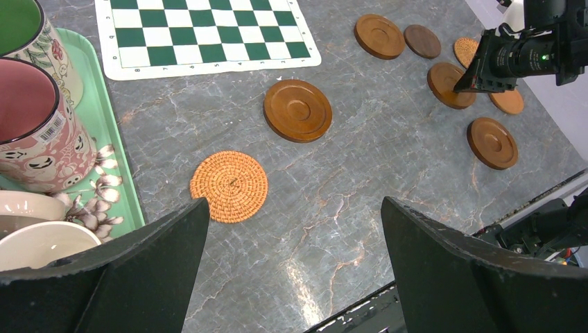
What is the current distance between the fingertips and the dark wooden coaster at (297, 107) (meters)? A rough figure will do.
~0.34m.
